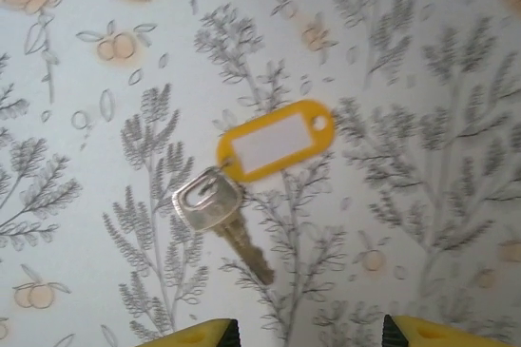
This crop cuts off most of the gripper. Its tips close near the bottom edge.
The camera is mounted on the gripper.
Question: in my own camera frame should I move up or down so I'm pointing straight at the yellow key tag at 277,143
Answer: up

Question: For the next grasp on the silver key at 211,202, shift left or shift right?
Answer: left

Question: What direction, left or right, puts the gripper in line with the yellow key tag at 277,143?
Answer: left

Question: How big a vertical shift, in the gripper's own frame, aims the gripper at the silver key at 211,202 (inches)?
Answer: up 0.2in

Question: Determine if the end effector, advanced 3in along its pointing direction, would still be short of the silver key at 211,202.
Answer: nope

